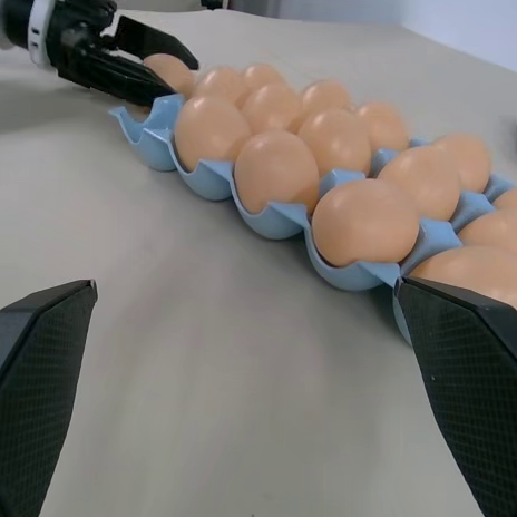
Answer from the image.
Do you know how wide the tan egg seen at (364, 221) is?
4.6 centimetres

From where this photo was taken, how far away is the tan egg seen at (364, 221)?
18.1 centimetres

